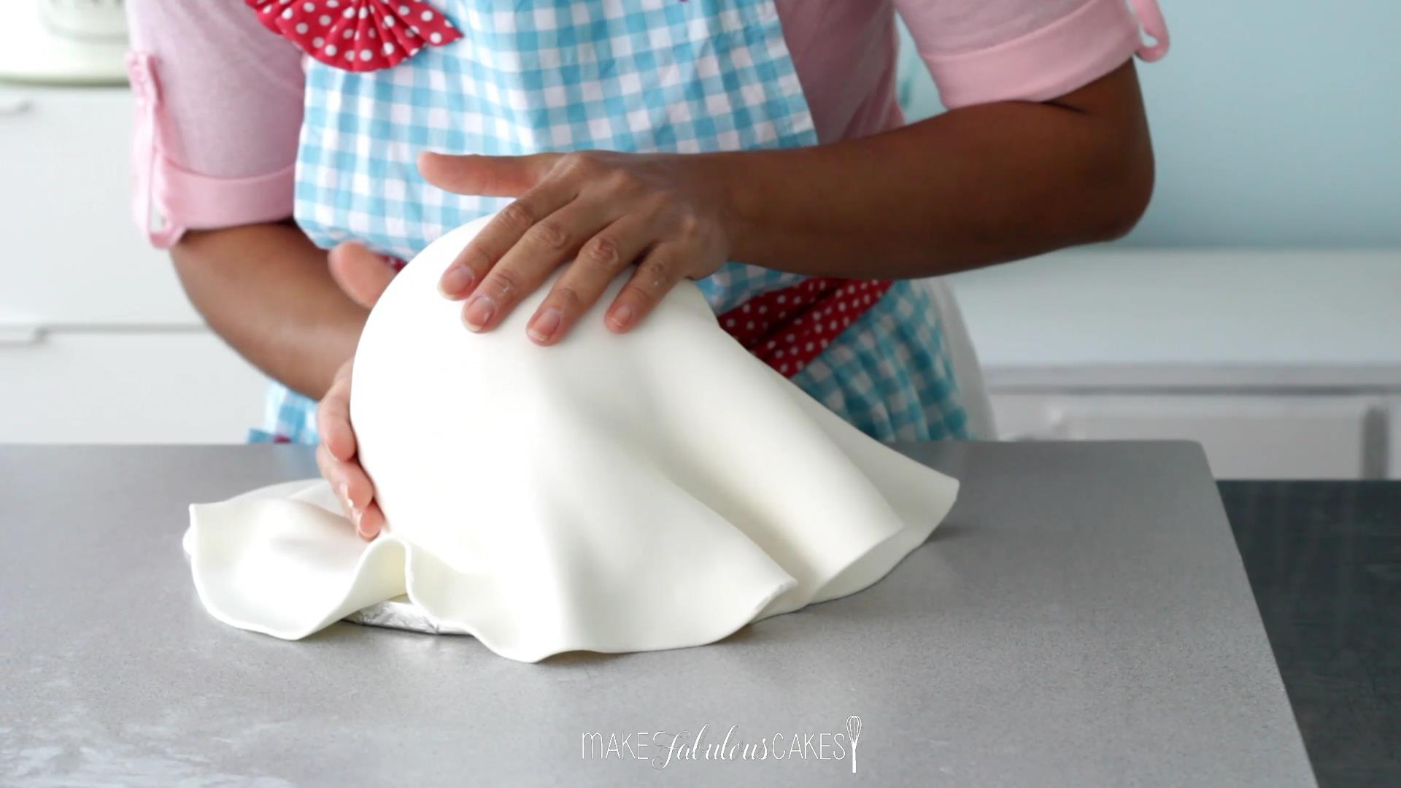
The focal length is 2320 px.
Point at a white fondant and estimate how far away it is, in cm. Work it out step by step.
Pixel: (572, 489)
Edge pixels: (191, 512), (947, 479)
Size in the image = √((947 − 191)² + (512 − 479)²) = 757 px
True size ≈ 44.0 cm
Depth = focal length × true size ÷ size in the image = 2320 × 44.0 ÷ 757 = 134.8 cm
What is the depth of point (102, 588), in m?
1.412
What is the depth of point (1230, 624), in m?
1.306
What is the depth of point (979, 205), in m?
1.623
